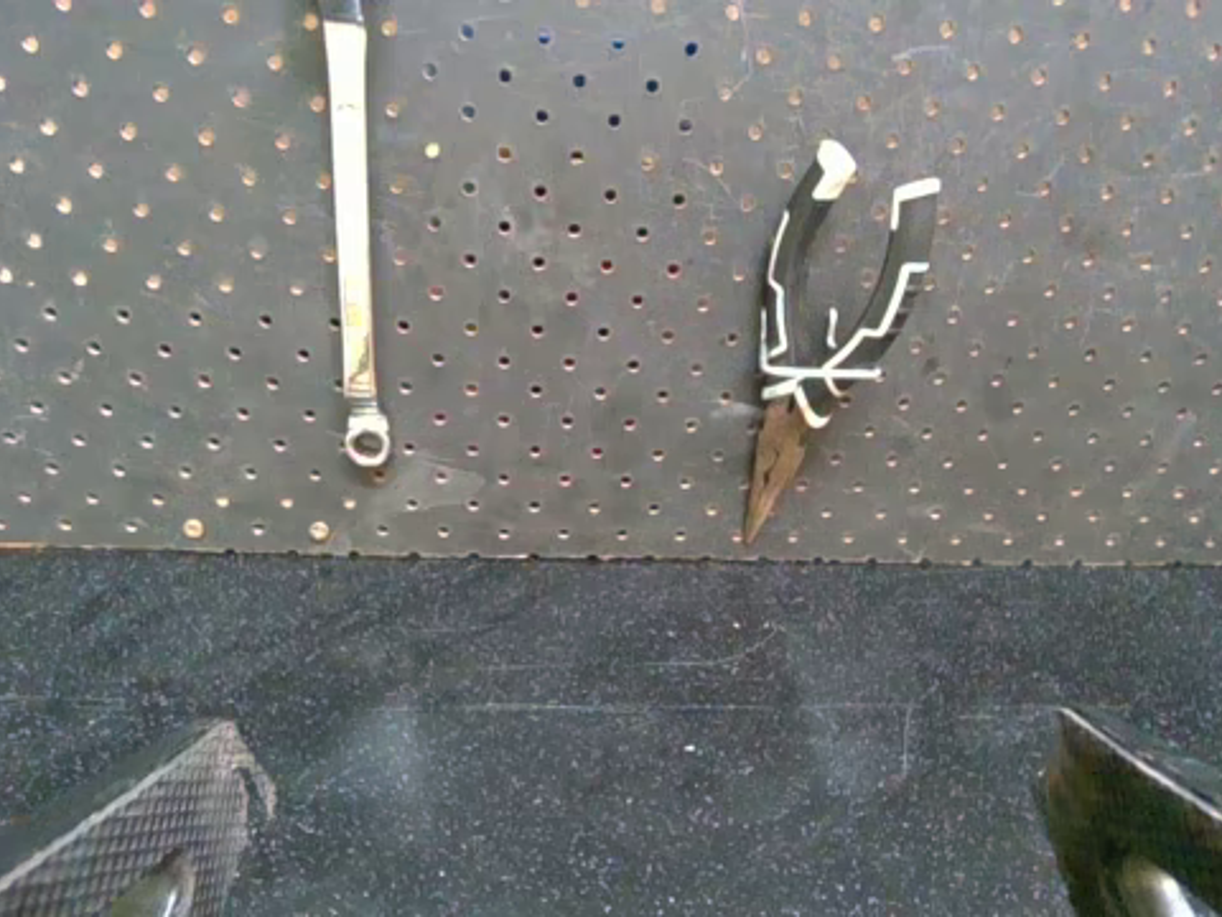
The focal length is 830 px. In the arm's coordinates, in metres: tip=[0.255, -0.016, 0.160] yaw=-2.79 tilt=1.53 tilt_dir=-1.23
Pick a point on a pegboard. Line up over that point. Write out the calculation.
Pegboard: at (1159, 398)
Going straight down, the gripper lands: below the image
Gap right in the image ≈ 0.225 m
Gap up in the image ≈ 0.274 m
Image right, in the arm's axes = (cos(yaw), sin(yaw)) = (cos(-2.79), sin(-2.79)) = (-0.939, -0.344)
Image up, in the arm's axes = (-sin(yaw), cos(yaw)) = (0.344, -0.939)
Move = gap right · image right + gap up · image up = 0.225 · (-0.939, -0.344) + 0.274 · (0.344, -0.939) = (-0.117, -0.335) m
New position = tip + move = (0.255, -0.016) + (-0.117, -0.335) = (0.138, -0.351) m
Length of the move = √((-0.117)² + (-0.335)²) = 0.355 m
Already lined up (within 0.02 m)? 0.355 ≥ 0.02, so no
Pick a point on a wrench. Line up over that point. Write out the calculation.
Wrench: at (367, 441)
Going straight down, the gripper lands: below the image
Gap right in the image ≈ -0.112 m
Gap up in the image ≈ 0.229 m
Image right, in the arm's axes = (cos(yaw), sin(yaw)) = (cos(-2.79), sin(-2.79)) = (-0.939, -0.344)
Image up, in the arm's axes = (-sin(yaw), cos(yaw)) = (0.344, -0.939)
Move = gap right · image right + gap up · image up = -0.112 · (-0.939, -0.344) + 0.229 · (0.344, -0.939) = (0.184, -0.177) m
New position = tip + move = (0.255, -0.016) + (0.184, -0.177) = (0.439, -0.193) m
Length of the move = √(0.184² + (-0.177)²) = 0.255 m
Already lined up (within 0.02 m)? 0.255 ≥ 0.02, so no
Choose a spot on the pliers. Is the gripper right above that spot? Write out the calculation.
Pliers: at (808, 373)
Going straight down, the gripper lands: below the image
Gap right in the image ≈ 0.063 m
Gap up in the image ≈ 0.239 m
Image right, in the arm's axes = (cos(yaw), sin(yaw)) = (cos(-2.79), sin(-2.79)) = (-0.939, -0.344)
Image up, in the arm's axes = (-sin(yaw), cos(yaw)) = (0.344, -0.939)
Move = gap right · image right + gap up · image up = 0.063 · (-0.939, -0.344) + 0.239 · (0.344, -0.939) = (0.023, -0.246) m
New position = tip + move = (0.255, -0.016) + (0.023, -0.246) = (0.278, -0.262) m
Length of the move = √(0.023² + (-0.246)²) = 0.247 m
Lined up (within 0.02 m)? 0.247 ≥ 0.02, so no
